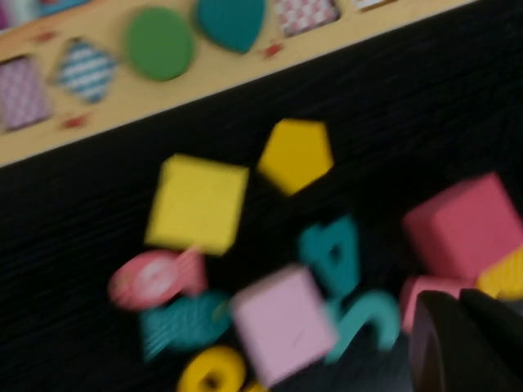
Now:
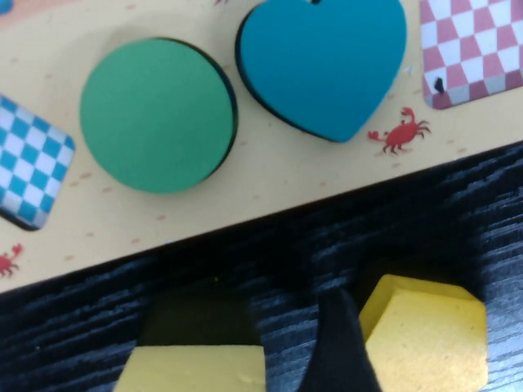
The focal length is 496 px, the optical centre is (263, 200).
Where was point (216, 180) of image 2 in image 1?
[186, 75]
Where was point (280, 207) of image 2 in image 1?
[218, 87]
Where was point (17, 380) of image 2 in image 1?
[85, 194]
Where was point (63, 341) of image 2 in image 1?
[111, 169]
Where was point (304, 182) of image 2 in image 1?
[229, 74]
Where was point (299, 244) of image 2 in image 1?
[230, 111]
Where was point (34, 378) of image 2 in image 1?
[95, 192]
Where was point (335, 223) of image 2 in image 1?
[247, 99]
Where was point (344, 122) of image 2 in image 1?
[243, 41]
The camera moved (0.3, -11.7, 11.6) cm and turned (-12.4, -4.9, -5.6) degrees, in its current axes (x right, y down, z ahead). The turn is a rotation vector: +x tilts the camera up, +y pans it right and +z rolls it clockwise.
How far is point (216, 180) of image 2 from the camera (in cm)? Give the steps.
Same point in image 1: (186, 75)
Lens distortion: small
Corrected for the turn = (186, 75) rotated by (12.4, 4.9, 5.6) degrees = (243, -52)
Shift in y = -52 - 180 = -232 px
Pixels from centre = -52 - 200 = -252 px
Depth = (focal length * move down - pixels from centre * move ahead) / shift = (496 * (-11.7) - (-252) * 11.6) / (-232) = (-5803.2 - (-2923.2)) / (-232) = -2880 / (-232) = 12.4 cm
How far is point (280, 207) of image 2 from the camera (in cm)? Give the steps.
Same point in image 1: (218, 87)
Lens distortion: small
Corrected for the turn = (218, 87) rotated by (12.4, 4.9, 5.6) degrees = (276, -35)
Shift in y = -35 - 207 = -242 px
Pixels from centre = -35 - 200 = -235 px
Depth = (focal length * move down - pixels from centre * move ahead) / shift = (496 * (-11.7) - (-235) * 11.6) / (-242) = (-5803.2 - (-2726)) / (-242) = -3077.2 / (-242) = 12.7 cm
